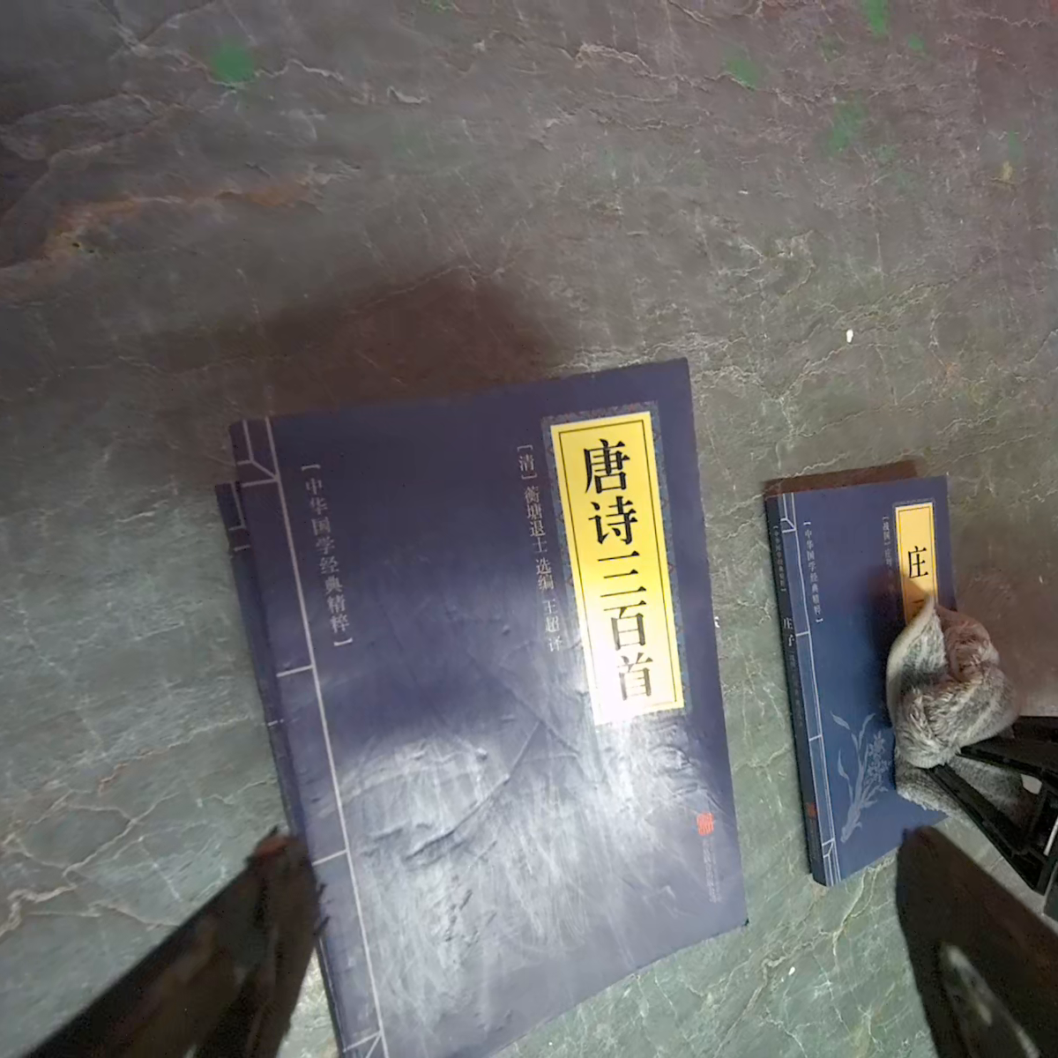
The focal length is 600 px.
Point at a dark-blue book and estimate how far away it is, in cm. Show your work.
Position in the image: (475, 553)
Edge pixels: (275, 750), (719, 688)
Size in the image = sqrt((719 - 275)^2 + (750 - 688)^2) = 448 px
Physical size: about 13.1 cm
Distance = focal length * physical size / size in the image = 600 * 13.1 / 448 = 17.5 cm
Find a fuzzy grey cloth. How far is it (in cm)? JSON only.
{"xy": [951, 707], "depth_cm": 29.0}
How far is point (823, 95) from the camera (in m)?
0.351
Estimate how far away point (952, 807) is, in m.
0.314
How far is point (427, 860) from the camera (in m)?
0.173
